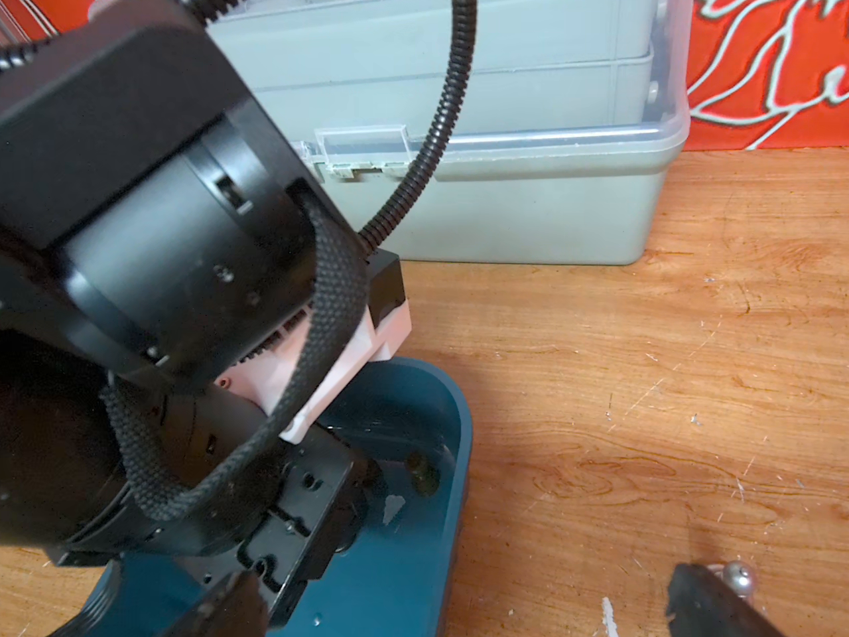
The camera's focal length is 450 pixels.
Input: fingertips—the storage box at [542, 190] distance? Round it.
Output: That's about 27 cm.
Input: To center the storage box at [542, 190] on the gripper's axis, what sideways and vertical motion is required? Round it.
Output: Move the gripper 5 cm to the right and 3 cm up.
